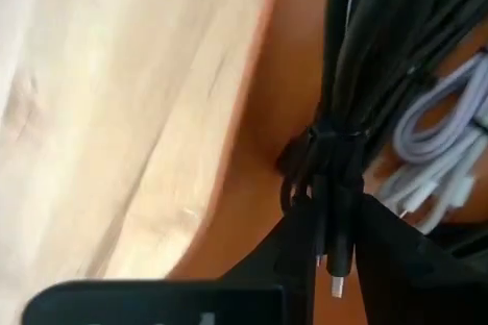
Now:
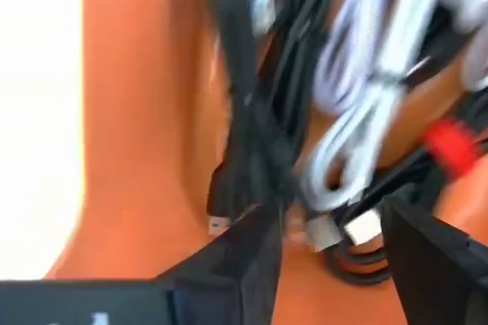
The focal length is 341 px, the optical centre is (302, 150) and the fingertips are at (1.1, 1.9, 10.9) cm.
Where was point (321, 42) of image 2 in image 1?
[426, 87]
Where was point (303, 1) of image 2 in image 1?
[426, 43]
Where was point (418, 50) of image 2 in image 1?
out of view
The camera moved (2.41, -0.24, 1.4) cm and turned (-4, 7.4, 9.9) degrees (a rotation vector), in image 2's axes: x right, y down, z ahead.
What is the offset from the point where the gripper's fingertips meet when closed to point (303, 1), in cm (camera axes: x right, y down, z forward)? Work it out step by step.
In image 1: (426, 43)
Lens distortion: small
With the camera's turn undone = (426, 43) rotated by (4, -7.4, -9.9) degrees = (359, 4)
Parallax in x = 359 - 303 = 56 px
Pixels from centre = 359 - 302 = 57 px
Depth = (focal length · move right - pixels from centre · move ahead) / parallax = (341 · 2.41 - 57 · 1.4) / 56 = (821.81 - 79.8) / 56 = 742.01 / 56 = 13.3 cm
Right of the camera = (x - centre x) · depth / focal length = (303 - 302) · 13.3 / 341 = 0.0 cm
Down from the camera = (y - centre y) · depth / focal length = (1 - 150) · 13.3 / 341 = -5.8 cm
From the fingertips = (right, down, depth) - fingertips = (0.0, -5.8, 13.3) - (1.1, 1.9, 10.9) = (-1.1, -7.7, 2.4) cm
Is that point where the fingertips would close? no
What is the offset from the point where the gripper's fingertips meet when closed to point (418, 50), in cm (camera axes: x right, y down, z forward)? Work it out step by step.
In image 1: out of view, so can't triangulate
Estimated depth ≈ 13.0 cm
Right of the camera = (x - centre x) · depth / focal length = (418 - 302) · 13.0 / 341 = 4.4 cm
Down from the camera = (y - centre y) · depth / focal length = (50 - 150) · 13.0 / 341 = -3.8 cm
From the fingertips = (right, down, depth) - fingertips = (4.4, -3.8, 13.0) - (1.1, 1.9, 10.9) = (3.3, -5.7, 2.1) cm
Is that point where the fingertips would close? no
